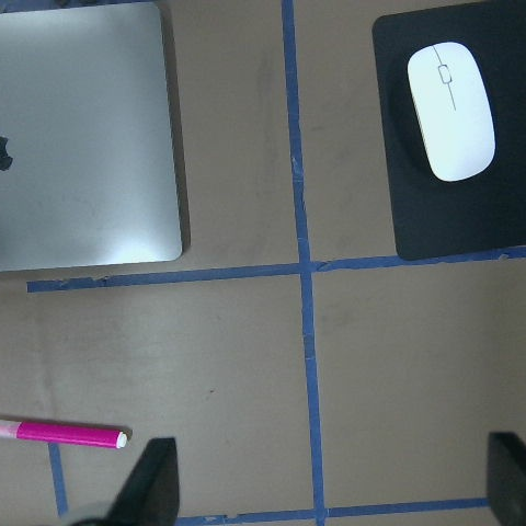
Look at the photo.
The lateral move that lines the hand up with the pen is 9.2 inches left.
Only counting the approach direction, the pen is forward of the fingertip plane by 11.7 inches.
